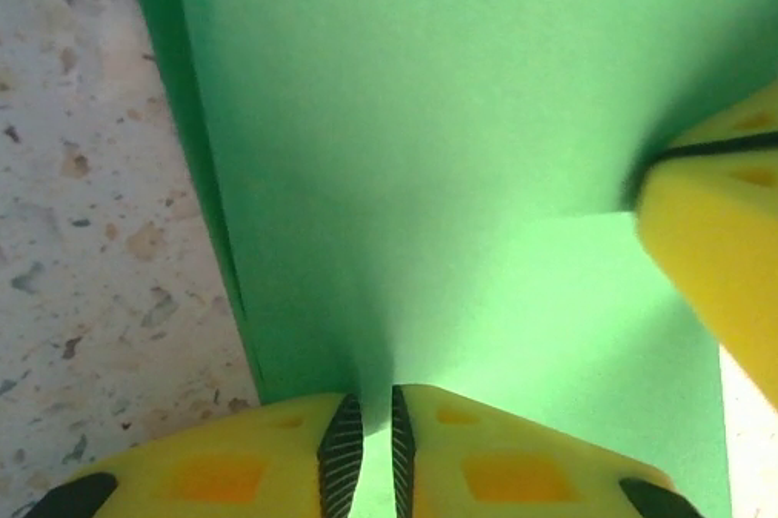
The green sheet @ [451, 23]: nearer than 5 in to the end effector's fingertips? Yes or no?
yes

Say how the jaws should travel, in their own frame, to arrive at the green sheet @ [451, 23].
right: 0.4 in, up: 2.3 in, forward: 0.4 in

